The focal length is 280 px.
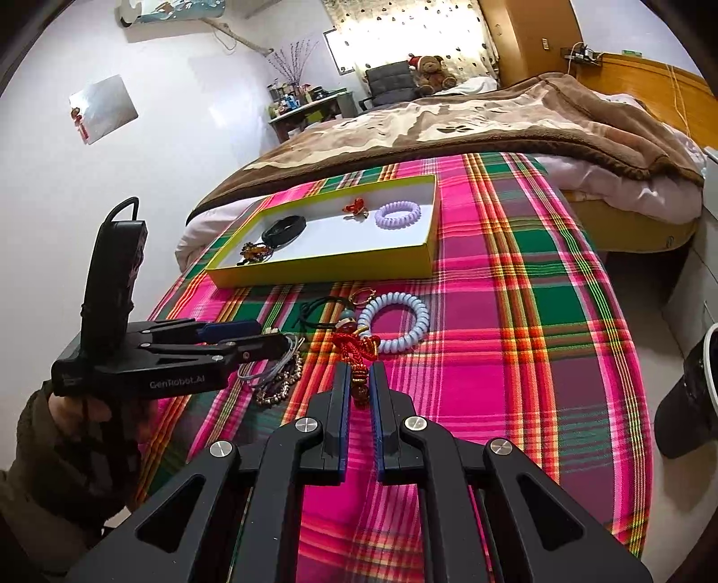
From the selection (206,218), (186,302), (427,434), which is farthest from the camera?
(206,218)

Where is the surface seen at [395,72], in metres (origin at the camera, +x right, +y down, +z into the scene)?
(0.344, -2.039, 1.818)

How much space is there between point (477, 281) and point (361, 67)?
2.816m

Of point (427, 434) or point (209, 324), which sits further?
point (209, 324)

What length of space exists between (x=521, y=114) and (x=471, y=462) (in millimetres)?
1313

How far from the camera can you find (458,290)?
0.672 feet

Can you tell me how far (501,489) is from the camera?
0.152 feet

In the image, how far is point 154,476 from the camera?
0.506 ft

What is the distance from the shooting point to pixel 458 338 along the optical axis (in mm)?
176

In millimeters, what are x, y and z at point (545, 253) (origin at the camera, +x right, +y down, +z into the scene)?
(163, -42, 197)

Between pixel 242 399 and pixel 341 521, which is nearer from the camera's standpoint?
pixel 341 521

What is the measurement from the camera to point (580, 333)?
140mm

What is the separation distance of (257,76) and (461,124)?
229.8cm

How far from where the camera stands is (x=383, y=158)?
56.5 cm

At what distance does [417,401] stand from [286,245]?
10.53 inches

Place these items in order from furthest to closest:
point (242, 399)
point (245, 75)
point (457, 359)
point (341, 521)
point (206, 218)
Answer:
point (245, 75)
point (206, 218)
point (242, 399)
point (457, 359)
point (341, 521)

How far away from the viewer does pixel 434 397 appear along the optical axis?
0.153 meters

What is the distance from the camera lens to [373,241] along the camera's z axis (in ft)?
0.945

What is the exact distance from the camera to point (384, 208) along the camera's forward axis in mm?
320

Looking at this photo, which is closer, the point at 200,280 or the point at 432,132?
the point at 200,280

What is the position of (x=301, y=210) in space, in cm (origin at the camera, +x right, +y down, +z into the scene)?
(-8.1, -13.4, 38.7)

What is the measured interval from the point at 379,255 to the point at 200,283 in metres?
0.301

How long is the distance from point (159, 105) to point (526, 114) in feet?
6.796
